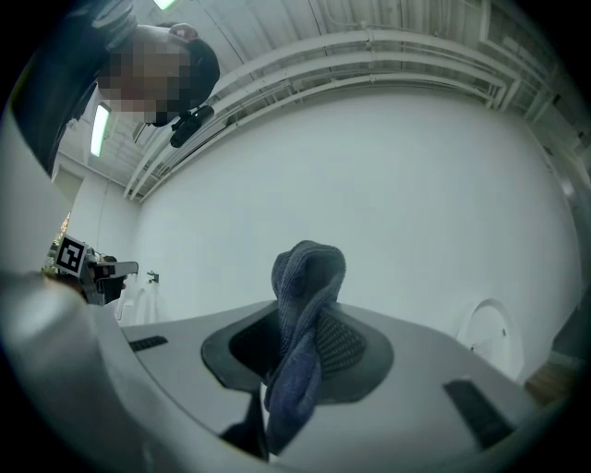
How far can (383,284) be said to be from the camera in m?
0.475

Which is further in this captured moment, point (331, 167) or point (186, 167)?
point (186, 167)

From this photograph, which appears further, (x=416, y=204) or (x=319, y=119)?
(x=319, y=119)

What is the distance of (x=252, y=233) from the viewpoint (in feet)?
2.463

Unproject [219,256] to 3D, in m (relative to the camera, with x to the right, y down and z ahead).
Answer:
(-0.483, 0.140, 0.795)

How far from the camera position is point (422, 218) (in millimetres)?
478

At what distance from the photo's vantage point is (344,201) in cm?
62.0

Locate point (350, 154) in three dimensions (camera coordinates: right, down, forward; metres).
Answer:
(0.290, -0.433, 0.678)

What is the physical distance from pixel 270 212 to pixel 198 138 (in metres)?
1.521

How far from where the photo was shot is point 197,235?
940 mm

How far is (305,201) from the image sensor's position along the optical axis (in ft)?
2.264

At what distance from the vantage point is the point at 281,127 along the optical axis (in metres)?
0.953

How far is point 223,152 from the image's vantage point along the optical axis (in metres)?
1.154

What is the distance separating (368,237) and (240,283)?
665 mm

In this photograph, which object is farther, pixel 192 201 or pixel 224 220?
pixel 192 201

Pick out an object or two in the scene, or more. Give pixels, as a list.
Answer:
- dark blue knitted cloth (309,272)

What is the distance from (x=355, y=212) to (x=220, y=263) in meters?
0.797

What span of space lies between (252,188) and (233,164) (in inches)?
15.89
